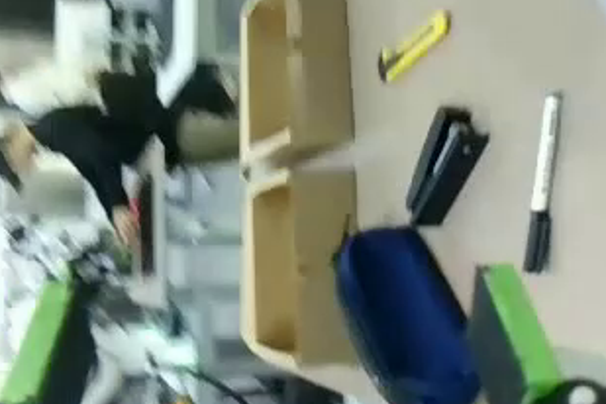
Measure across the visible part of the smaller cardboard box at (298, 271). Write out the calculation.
True size ≈ 23.2 cm
Endpoints: (298, 171), (298, 365)
Size in pixels = 365 − 171 = 194 px
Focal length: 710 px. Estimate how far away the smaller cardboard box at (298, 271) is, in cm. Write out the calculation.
Distance from the camera = focal length × true size / size in pixels = 710 × 23.2 / 194 = 84.9 cm
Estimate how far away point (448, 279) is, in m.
0.636
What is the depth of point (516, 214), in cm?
54.1
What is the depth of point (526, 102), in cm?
53.5
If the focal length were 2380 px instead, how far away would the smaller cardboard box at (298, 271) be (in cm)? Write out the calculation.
Distance from the camera = focal length × true size / size in pixels = 2380 × 23.2 / 194 = 284.6 cm
